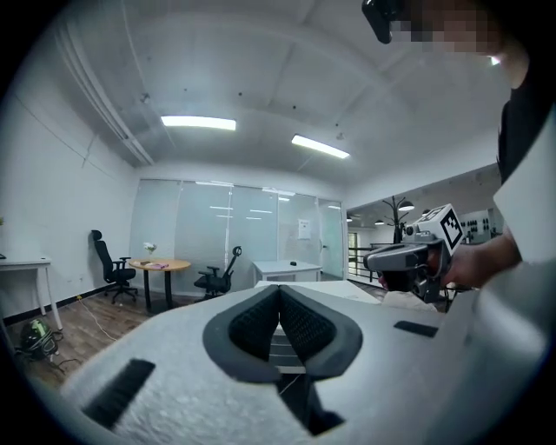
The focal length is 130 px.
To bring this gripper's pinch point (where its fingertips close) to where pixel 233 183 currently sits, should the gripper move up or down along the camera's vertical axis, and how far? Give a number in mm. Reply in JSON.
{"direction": "up", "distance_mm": 918}

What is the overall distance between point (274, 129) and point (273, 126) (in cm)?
10.5

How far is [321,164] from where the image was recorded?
12.527 feet

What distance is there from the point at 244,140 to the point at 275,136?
808 millimetres

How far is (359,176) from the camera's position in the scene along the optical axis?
10.871 feet

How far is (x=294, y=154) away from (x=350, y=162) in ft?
5.884

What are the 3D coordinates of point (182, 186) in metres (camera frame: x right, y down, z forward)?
(-2.098, -0.777, 2.455)

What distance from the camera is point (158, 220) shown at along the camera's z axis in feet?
7.213

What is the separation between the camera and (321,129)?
2629 mm

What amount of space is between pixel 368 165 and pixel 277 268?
3477 millimetres

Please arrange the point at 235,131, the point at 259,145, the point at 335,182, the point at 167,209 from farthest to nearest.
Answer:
the point at 335,182, the point at 259,145, the point at 235,131, the point at 167,209

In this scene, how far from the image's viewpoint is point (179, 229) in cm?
233.2

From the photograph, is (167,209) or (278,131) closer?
(167,209)

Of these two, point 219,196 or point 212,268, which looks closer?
point 212,268

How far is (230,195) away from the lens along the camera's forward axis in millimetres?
2795

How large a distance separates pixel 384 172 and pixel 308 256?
2821 mm

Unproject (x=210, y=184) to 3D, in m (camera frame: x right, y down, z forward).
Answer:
(-1.488, -0.827, 2.678)

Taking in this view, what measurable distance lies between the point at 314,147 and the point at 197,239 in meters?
2.958

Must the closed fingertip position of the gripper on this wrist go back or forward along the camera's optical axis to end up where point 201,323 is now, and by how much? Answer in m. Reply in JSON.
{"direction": "back", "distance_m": 0.066}

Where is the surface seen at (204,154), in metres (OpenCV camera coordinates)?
(-1.749, -1.623, 2.704)

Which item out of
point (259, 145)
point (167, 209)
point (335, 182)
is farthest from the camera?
point (335, 182)

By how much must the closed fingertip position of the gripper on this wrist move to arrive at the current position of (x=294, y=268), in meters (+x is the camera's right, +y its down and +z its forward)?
(0.278, 0.722, 1.943)

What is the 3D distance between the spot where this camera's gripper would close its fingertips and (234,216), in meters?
2.809

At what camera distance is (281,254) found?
2.979 m

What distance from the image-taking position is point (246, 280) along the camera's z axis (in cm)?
264.2

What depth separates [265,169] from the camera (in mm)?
3174

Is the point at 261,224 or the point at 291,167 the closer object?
the point at 261,224
